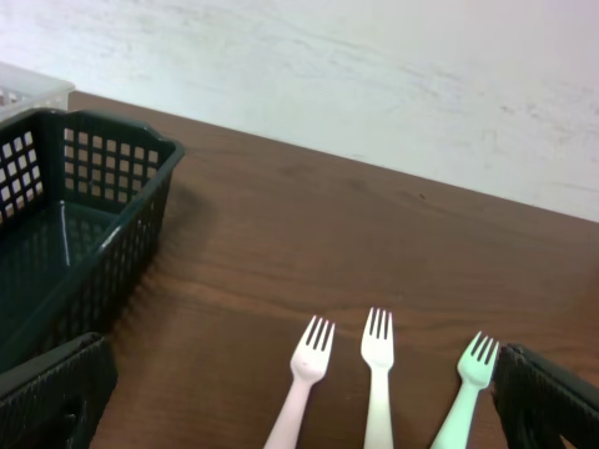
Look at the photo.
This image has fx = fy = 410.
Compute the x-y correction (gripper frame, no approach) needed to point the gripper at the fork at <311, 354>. right: 0.007 meters, down: 0.138 meters
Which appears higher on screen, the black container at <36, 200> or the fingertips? the black container at <36, 200>
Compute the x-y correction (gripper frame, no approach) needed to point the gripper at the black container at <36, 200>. left: 0.225 meters, down: 0.053 meters
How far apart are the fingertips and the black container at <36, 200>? 0.335 meters
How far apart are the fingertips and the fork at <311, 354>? 0.208 meters
